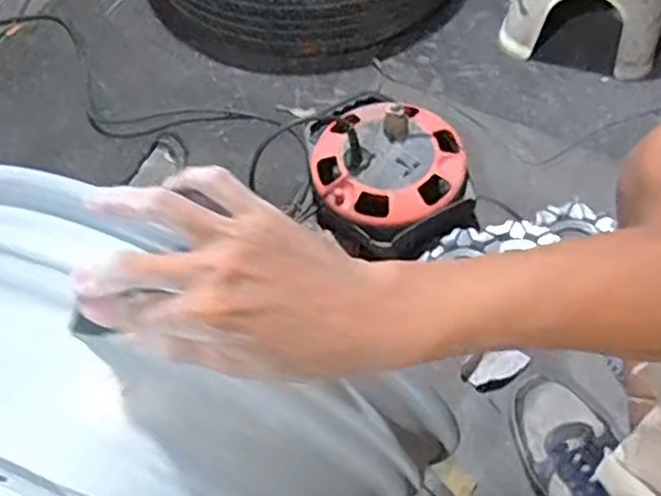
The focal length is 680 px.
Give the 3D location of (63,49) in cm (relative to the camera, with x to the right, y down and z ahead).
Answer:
(-41.9, -31.5, 109.5)

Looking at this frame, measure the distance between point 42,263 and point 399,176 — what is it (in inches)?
20.27

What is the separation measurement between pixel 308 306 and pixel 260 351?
0.106 feet

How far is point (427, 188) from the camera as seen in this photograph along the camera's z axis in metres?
0.841

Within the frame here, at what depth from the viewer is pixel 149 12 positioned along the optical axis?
1129mm

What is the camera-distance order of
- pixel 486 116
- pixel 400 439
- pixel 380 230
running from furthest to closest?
pixel 486 116, pixel 380 230, pixel 400 439

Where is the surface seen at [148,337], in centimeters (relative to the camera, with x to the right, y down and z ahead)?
(-9.4, 4.6, 36.3)

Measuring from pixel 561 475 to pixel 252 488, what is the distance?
1.342 feet

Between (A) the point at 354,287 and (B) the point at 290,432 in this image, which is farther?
(B) the point at 290,432

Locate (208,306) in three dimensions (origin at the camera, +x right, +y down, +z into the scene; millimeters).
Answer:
(-58, 28, 333)

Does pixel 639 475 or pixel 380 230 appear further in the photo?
pixel 380 230

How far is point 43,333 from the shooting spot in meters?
0.401

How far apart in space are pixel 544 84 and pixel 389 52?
0.253 metres

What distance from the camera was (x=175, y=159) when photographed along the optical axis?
984 millimetres

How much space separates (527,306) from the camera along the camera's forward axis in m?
0.339

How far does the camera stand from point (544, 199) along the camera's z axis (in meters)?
0.911

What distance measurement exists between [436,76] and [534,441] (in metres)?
0.566

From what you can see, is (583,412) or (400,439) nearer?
(400,439)

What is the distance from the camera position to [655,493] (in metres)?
0.513

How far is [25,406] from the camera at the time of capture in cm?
39.0

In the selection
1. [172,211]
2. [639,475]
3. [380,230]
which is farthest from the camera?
[380,230]

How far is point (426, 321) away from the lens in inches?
13.57

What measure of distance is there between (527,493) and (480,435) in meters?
0.079
